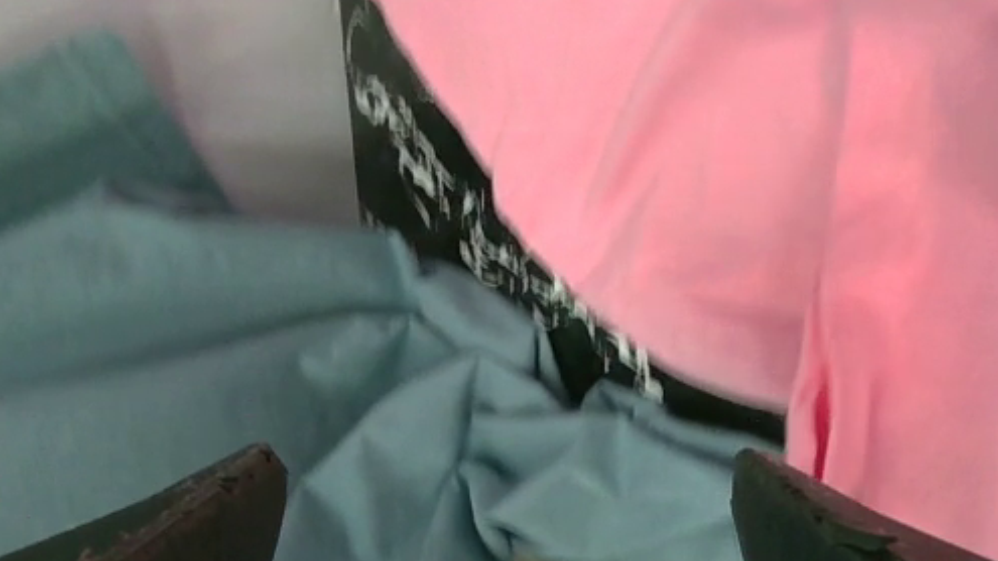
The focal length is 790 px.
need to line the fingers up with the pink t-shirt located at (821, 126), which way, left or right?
right
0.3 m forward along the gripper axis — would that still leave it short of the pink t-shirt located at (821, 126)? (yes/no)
no
